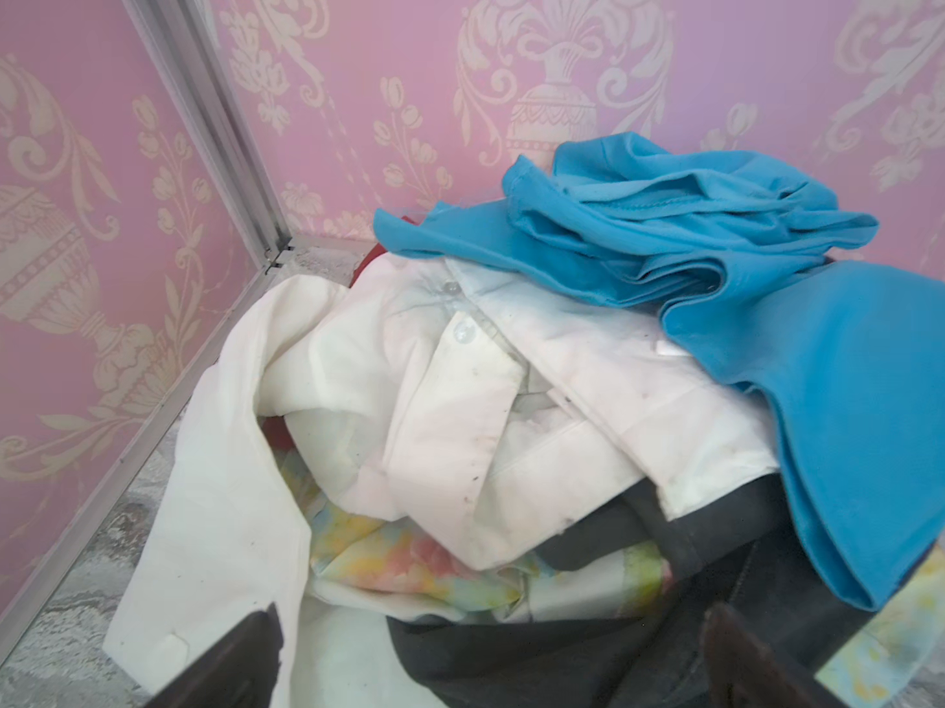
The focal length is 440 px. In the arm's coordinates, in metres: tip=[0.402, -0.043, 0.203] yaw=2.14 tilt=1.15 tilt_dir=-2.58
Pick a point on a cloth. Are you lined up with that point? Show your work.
Cloth: at (895, 370)
Spot straight below the gripper: (483, 695)
Offset right in the picture ≈ 0.177 m
Offset up in the picture ≈ 0.099 m
Picture right, in the arm's axes = (cos(yaw), sin(yaw)) = (cos(2.14), sin(2.14)) = (-0.539, 0.842)
Picture up, in the arm's axes = (-sin(yaw), cos(yaw)) = (-0.842, -0.539)
Move = offset right × picture right + offset up × picture up = 0.177 × (-0.539, 0.842) + 0.099 × (-0.842, -0.539) = (-0.179, 0.096) m
Target = tip + move = (0.402, -0.043) + (-0.179, 0.096) = (0.223, 0.053) m
Length of the move = √((-0.179)² + 0.096²) = 0.203 m
Lined up (within 0.02 m)? 0.203 ≥ 0.02, so no
